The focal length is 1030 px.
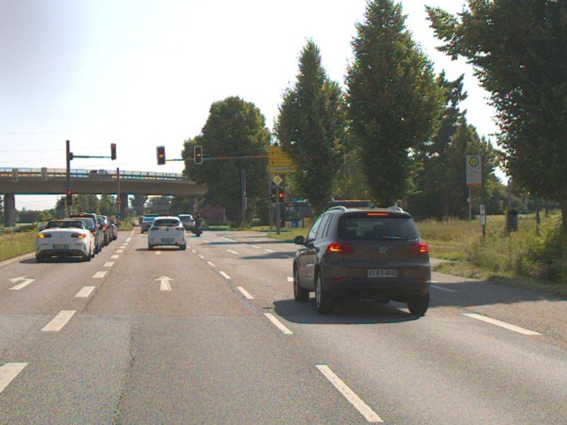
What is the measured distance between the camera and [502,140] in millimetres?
28196

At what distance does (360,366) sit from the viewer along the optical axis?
35.7 feet

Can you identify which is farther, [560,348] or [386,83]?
[386,83]

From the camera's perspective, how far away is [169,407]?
8360mm

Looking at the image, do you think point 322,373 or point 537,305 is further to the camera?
point 537,305

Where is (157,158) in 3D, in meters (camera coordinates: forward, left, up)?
(78.49, 9.70, 3.99)

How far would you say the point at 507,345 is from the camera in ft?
42.7

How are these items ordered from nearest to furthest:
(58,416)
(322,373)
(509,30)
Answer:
(58,416) → (322,373) → (509,30)

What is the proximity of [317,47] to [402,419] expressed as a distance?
59987 millimetres

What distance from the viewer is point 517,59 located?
2776cm

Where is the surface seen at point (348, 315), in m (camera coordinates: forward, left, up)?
(16.62, -1.03, -1.58)

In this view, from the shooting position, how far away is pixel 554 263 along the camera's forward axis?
26704 mm

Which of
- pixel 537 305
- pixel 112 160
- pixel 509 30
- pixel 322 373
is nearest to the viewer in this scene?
pixel 322 373

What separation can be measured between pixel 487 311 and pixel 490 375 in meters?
7.38

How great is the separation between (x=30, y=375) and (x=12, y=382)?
1.95 feet

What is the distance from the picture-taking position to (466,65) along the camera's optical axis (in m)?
28.7

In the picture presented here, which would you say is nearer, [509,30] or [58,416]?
[58,416]

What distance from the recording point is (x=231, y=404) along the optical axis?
8544 millimetres

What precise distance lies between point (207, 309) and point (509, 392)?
28.2 feet

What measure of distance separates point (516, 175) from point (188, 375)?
19.7 meters

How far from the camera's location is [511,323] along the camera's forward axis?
15.7 meters

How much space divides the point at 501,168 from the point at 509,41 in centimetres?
324

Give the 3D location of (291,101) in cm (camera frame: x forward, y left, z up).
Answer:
(6621, -47, 676)
